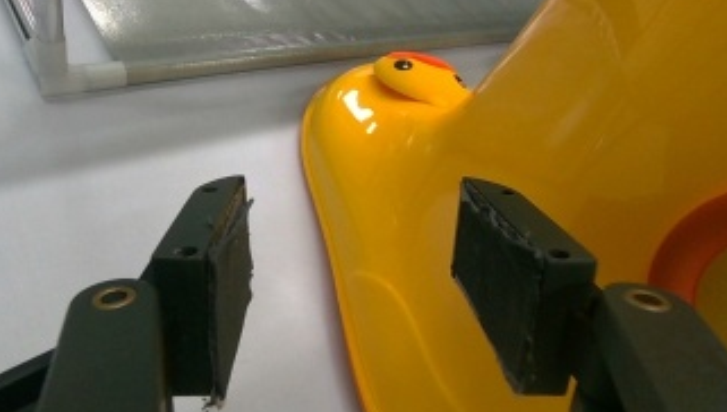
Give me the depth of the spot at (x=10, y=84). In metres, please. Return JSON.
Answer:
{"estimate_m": 0.198}
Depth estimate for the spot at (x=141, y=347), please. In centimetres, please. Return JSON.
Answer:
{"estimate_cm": 6.1}
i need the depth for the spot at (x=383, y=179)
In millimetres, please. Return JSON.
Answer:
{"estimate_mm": 199}
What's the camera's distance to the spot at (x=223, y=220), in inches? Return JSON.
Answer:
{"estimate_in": 3.5}
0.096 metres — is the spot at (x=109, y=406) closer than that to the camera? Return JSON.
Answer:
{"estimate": true}
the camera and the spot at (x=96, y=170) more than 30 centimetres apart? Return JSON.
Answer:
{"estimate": false}
